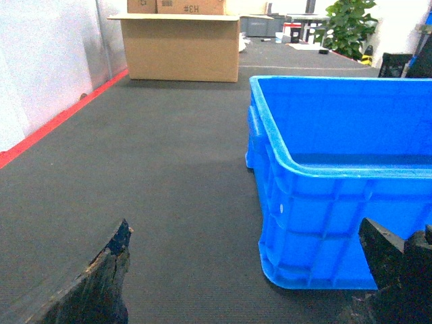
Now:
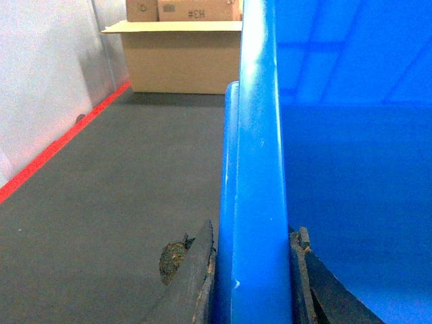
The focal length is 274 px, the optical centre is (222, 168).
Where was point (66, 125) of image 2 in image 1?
[73, 100]
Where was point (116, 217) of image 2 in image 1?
[138, 155]
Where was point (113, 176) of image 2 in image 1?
[126, 132]
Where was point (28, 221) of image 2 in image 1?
[56, 159]
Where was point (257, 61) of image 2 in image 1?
out of view
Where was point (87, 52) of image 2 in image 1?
[90, 40]
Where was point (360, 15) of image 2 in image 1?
out of view
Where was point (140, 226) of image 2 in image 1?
[161, 159]
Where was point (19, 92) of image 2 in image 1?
[38, 59]
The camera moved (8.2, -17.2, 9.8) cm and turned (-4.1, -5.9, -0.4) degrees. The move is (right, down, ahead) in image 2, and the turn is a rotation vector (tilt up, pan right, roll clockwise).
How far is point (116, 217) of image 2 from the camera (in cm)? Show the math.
Same point in image 1: (138, 155)
Lens distortion: small
Without the rotation = (138, 155) rotated by (4.1, 5.9, 0.4) degrees = (168, 135)
Disparity in y = 135 - 217 = -82 px
Pixels from centre = 135 - 168 = -33 px
Depth = (focal length * move down - pixels from centre * move ahead) / disparity = (274 * (-17.2) - (-33) * 9.8) / (-82) = (-4712.8 - (-323.4)) / (-82) = -4389.4 / (-82) = 53.5 cm
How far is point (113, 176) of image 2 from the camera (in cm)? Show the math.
Same point in image 1: (126, 132)
Lens distortion: small
Without the rotation = (126, 132) rotated by (4.1, 5.9, 0.4) degrees = (156, 113)
Disparity in y = 113 - 176 = -63 px
Pixels from centre = 113 - 168 = -55 px
Depth = (focal length * move down - pixels from centre * move ahead) / disparity = (274 * (-17.2) - (-55) * 9.8) / (-63) = (-4712.8 - (-539)) / (-63) = -4173.8 / (-63) = 66.3 cm
